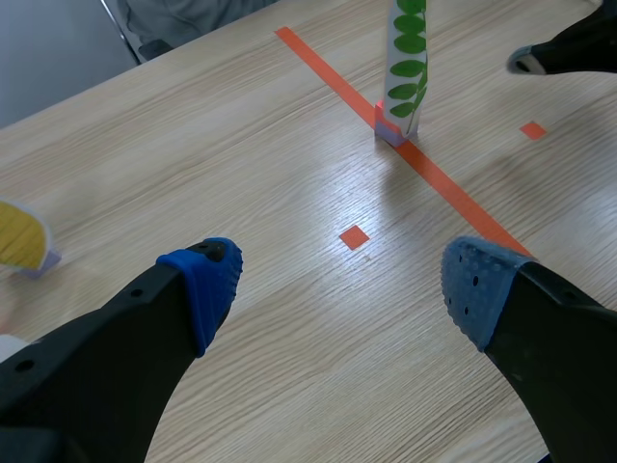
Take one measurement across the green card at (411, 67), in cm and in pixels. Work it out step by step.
True size ≈ 3.4 cm
Edges: (387, 66), (427, 69)
Apparent size = √((427 - 387)² + (69 - 66)²) = 40 px
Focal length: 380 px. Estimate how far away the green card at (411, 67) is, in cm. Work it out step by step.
Depth = focal length × true size / apparent size = 380 × 3.4 / 40 = 32.3 cm
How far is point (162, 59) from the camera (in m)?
0.512
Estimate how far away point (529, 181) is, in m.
0.350
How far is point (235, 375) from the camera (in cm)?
29.6
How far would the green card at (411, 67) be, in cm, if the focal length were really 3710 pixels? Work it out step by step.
Depth = focal length × true size / apparent size = 3710 × 3.4 / 40 = 315.4 cm
